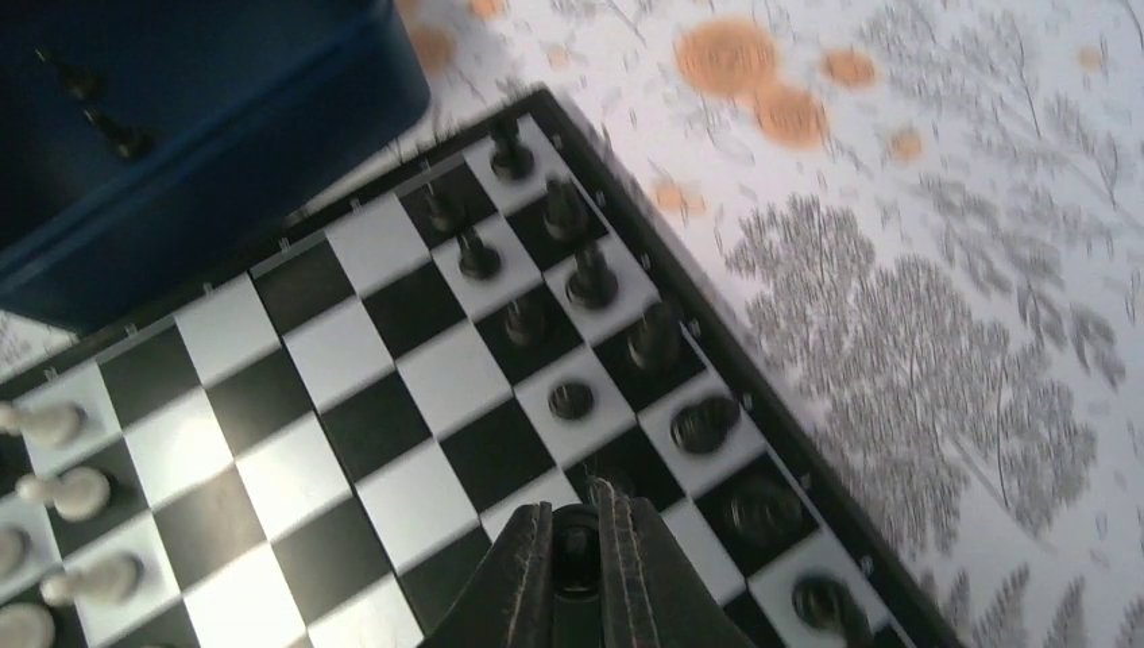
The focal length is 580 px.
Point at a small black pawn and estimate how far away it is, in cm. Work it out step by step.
Position in the image: (569, 397)
Endpoints: (548, 400), (594, 400)
Apparent size = 594 − 548 = 46 px
True size ≈ 1.6 cm
Distance = focal length × true size ÷ apparent size = 580 × 1.6 ÷ 46 = 20.2 cm
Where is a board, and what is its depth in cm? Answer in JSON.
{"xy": [323, 435], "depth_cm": 20.4}
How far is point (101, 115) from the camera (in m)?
0.258
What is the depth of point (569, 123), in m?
0.239
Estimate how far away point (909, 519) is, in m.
0.205
